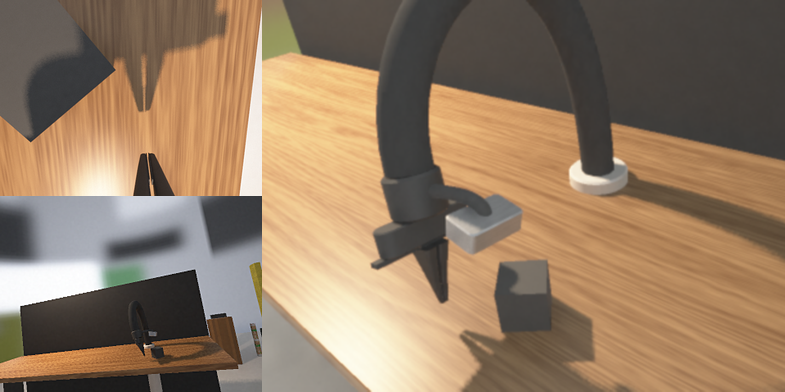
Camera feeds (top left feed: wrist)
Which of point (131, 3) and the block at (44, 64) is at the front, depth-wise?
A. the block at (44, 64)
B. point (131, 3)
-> A.
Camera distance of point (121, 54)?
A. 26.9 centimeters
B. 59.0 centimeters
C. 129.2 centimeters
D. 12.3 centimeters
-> D.
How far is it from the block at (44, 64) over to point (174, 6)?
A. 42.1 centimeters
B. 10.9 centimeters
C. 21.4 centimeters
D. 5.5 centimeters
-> B.
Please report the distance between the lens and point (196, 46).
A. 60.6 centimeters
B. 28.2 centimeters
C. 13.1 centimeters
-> C.
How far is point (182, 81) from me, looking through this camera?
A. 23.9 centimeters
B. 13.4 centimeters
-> B.
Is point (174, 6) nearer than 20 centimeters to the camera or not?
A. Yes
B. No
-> A.
